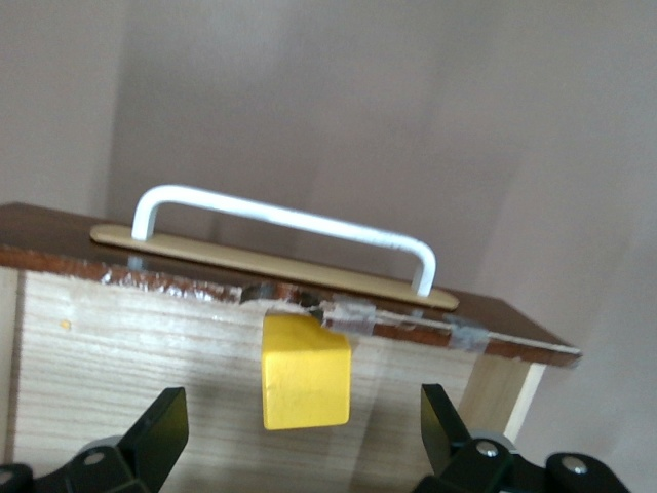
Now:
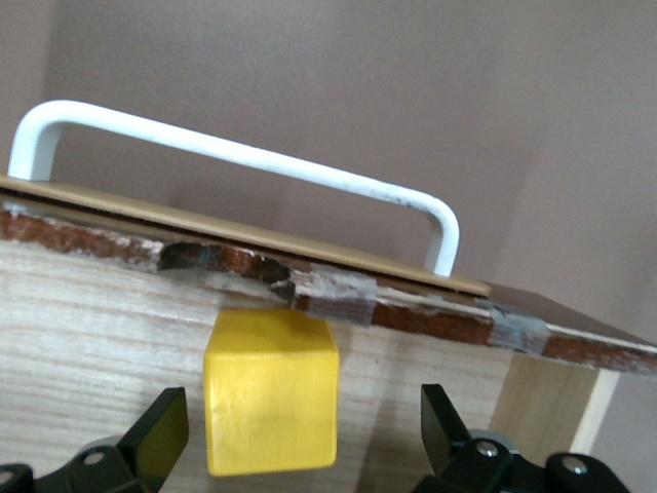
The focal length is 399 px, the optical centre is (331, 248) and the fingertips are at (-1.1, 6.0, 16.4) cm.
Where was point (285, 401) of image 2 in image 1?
[315, 382]
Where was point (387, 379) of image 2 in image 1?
[386, 363]
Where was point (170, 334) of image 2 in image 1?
[229, 333]
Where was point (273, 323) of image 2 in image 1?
[304, 326]
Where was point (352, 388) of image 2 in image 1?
[360, 370]
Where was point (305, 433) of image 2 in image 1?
[328, 403]
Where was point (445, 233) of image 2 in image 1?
[425, 266]
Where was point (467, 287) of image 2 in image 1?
[440, 303]
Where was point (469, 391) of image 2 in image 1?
[448, 372]
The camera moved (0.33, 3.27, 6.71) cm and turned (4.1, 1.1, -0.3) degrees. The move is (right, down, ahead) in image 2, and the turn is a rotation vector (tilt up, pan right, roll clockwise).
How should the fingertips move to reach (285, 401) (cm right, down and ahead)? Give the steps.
In image 1: (315, 382)
Lens distortion: small
Corrected for the turn = (315, 382) rotated by (-4.1, -1.1, 0.3) degrees = (306, 415)
Disparity in x = 306 - 285 = 21 px
Pixels from centre = 306 - 331 = -25 px
Depth = (focal length · move right - pixels from centre · move ahead) / disparity = (399 · 0.33 - (-25) · 6.71) / 21 = (131.67 - (-167.75)) / 21 = 299.42 / 21 = 14.3 cm
Right of the camera = (x - centre x) · depth / focal length = (285 - 331) · 14.3 / 399 = -1.6 cm
Down from the camera = (y - centre y) · depth / focal length = (401 - 248) · 14.3 / 399 = 5.5 cm
From the fingertips = (right, down, depth) - fingertips = (-1.6, 5.5, 14.3) - (-1.1, 6.0, 16.4) = (-0.5, -0.5, -2.1) cm
Between the fingers? yes
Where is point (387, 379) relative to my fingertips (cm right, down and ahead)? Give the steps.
In image 1: (386, 363)
Lens distortion: small
Corrected for the turn = (386, 363) rotated by (-4.1, -1.1, 0.3) degrees = (379, 395)
Disparity in y = 395 - 379 = 16 px
Pixels from centre = 395 - 248 = 147 px
Depth = (focal length · move down - pixels from centre · move ahead) / disparity = (399 · 3.27 - 147 · 6.71) / 16 = (1304.73 - 986.37) / 16 = 318.36 / 16 = 19.9 cm
Right of the camera = (x - centre x) · depth / focal length = (387 - 331) · 19.9 / 399 = 2.8 cm
Down from the camera = (y - centre y) · depth / focal length = (379 - 248) · 19.9 / 399 = 6.5 cm
From the fingertips = (right, down, depth) - fingertips = (2.8, 6.5, 19.9) - (-1.1, 6.0, 16.4) = (3.9, 0.5, 3.5) cm
Between the fingers? no
